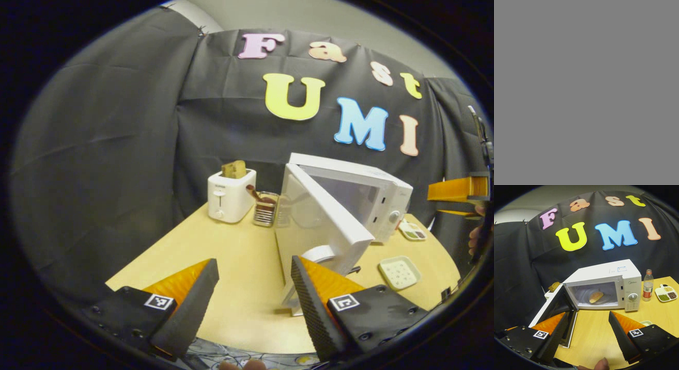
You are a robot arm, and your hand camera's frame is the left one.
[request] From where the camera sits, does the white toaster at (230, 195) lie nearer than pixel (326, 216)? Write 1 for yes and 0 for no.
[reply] 0
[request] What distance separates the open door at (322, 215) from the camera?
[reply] Around 20.2 centimetres.
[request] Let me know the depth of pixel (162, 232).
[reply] Around 85.5 centimetres.
